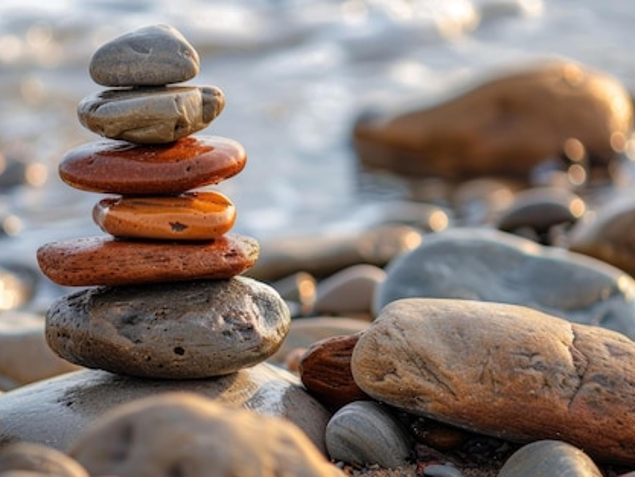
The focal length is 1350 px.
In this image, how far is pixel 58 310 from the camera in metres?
4.62

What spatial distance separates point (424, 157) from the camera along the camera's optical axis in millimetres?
11754

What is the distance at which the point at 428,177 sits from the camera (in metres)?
11.5

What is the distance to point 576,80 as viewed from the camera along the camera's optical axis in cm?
1194

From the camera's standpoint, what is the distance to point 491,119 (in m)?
11.7

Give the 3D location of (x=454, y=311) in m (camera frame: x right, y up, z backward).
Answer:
(0.44, -0.23, -4.34)

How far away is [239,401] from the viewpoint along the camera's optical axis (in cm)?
450

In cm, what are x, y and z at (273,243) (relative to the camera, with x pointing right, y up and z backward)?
(-29, -3, -899)

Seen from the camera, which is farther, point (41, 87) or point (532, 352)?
point (41, 87)

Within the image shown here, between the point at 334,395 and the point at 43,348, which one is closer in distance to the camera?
the point at 334,395

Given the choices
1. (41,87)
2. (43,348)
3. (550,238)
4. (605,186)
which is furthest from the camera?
(41,87)

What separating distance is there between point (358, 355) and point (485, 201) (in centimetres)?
631

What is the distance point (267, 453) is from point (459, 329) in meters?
1.83

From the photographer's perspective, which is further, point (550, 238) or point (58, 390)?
point (550, 238)

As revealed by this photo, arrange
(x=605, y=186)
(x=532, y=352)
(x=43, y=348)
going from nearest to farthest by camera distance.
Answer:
(x=532, y=352) < (x=43, y=348) < (x=605, y=186)

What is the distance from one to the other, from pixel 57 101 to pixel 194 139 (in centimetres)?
1005

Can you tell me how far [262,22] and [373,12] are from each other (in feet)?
4.95

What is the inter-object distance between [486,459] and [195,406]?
1.94 meters

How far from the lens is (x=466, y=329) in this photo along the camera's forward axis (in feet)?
14.0

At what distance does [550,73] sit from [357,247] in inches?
152

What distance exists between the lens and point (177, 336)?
4.40m

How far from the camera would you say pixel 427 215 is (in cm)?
1003

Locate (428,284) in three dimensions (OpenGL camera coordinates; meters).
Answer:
(0.55, -0.23, -6.69)
